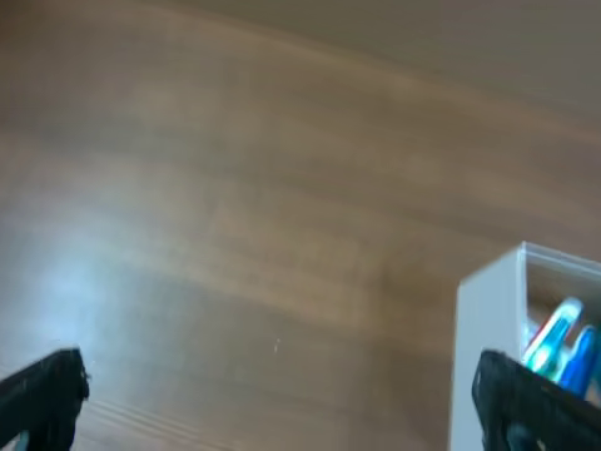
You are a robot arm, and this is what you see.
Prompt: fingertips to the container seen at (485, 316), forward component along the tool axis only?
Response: about 22.0 cm

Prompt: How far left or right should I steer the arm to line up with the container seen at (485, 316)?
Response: right 18.3 cm

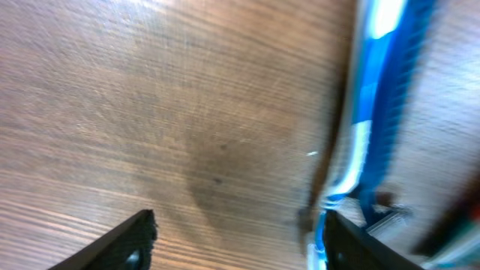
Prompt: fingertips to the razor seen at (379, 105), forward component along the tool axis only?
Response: about 2.1 cm

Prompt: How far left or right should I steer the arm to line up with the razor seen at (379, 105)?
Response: right 5.6 cm

